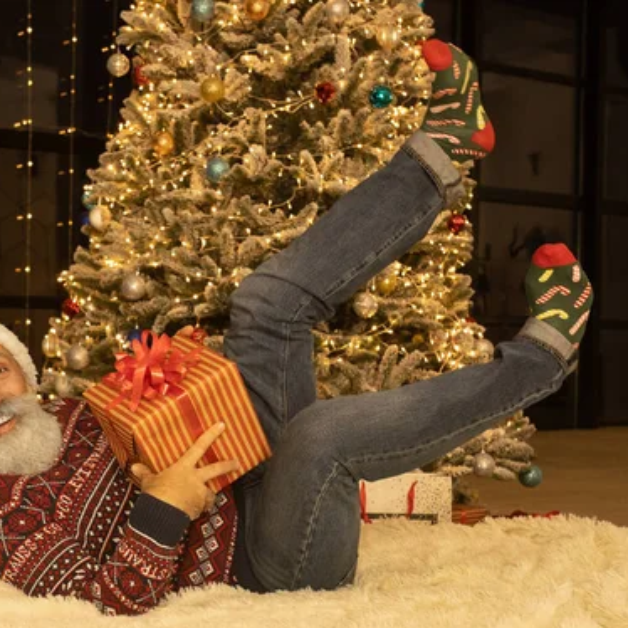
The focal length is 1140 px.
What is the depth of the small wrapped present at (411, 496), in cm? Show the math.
Opposite edges: (359, 496), (452, 496)
True size ≈ 27.9 cm
Size in the image = 452 - 359 = 93 px
Depth = focal length * true size / size in the image = 1140 * 27.9 / 93 = 342.0 cm
